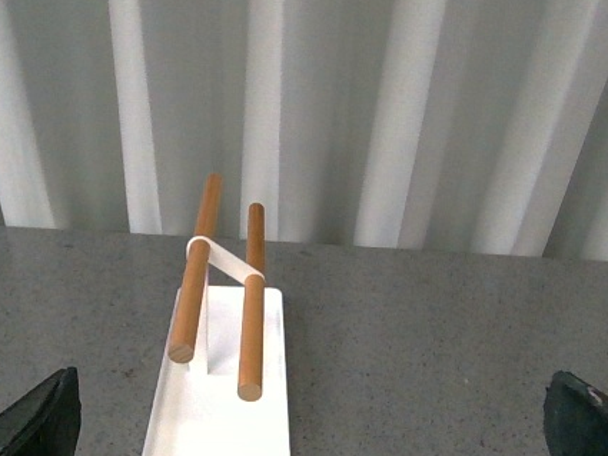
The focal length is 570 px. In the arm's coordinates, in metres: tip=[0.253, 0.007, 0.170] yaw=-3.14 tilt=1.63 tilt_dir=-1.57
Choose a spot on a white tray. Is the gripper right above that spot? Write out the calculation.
White tray: at (221, 443)
Where the gripper would land: below the image
Gap right in the image ≈ -0.028 m
Gap up in the image ≈ 0.246 m
Image right, in the arm's axes = (cos(yaw), sin(yaw)) = (cos(-3.14), sin(-3.14)) = (-1.000, -0.002)
Image up, in the arm's axes = (-sin(yaw), cos(yaw)) = (0.002, -1.000)
Move = gap right × image right + gap up × image up = -0.028 × (-1.000, -0.002) + 0.246 × (0.002, -1.000) = (0.028, -0.246) m
New position = tip + move = (0.253, 0.007) + (0.028, -0.246) = (0.281, -0.239) m
Length of the move = √(0.028² + (-0.246)²) = 0.248 m
Lined up (within 0.02 m)? 0.248 ≥ 0.02, so no
